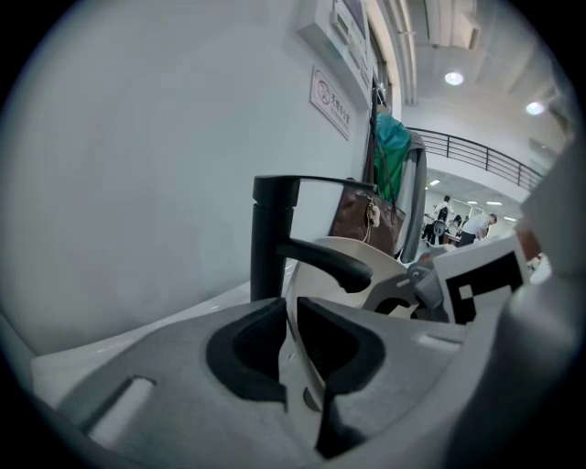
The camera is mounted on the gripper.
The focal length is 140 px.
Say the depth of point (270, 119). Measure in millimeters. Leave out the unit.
190

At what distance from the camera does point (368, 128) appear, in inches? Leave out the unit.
18.1

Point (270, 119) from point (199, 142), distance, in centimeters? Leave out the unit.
12.6

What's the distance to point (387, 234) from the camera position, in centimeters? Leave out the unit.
49.3

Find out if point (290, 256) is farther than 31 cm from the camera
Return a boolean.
False

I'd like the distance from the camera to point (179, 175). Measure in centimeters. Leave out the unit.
12.6

